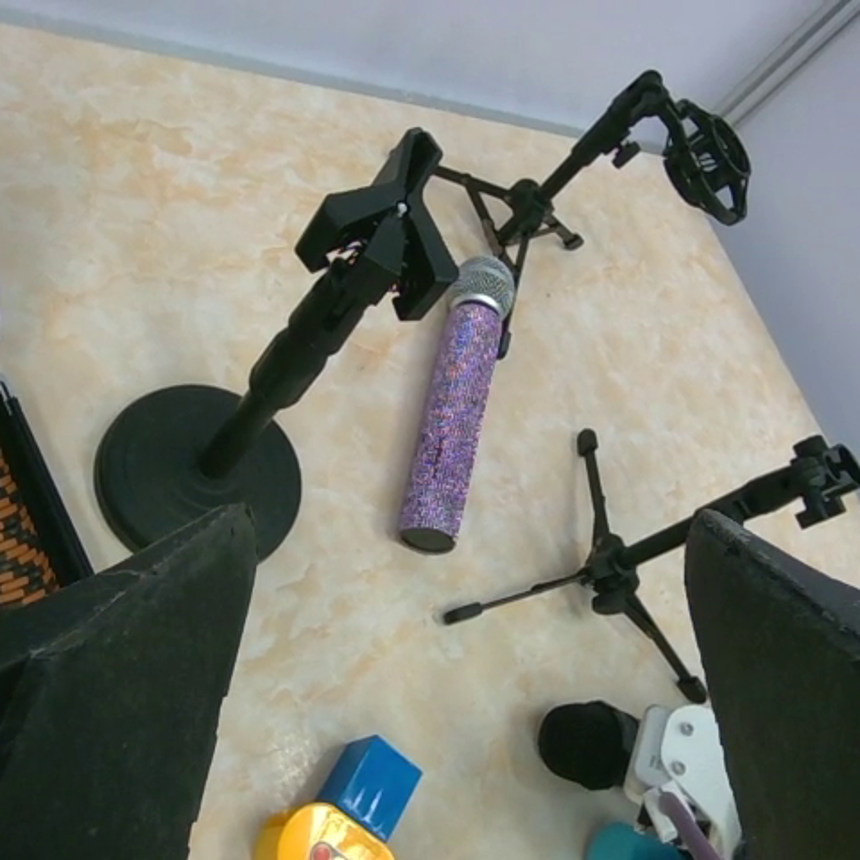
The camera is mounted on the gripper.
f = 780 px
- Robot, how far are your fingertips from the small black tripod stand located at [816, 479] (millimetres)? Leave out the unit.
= 317
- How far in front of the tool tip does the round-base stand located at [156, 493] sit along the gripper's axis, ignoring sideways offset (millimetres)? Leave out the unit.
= 146
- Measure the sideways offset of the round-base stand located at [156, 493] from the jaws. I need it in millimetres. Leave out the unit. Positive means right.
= -155
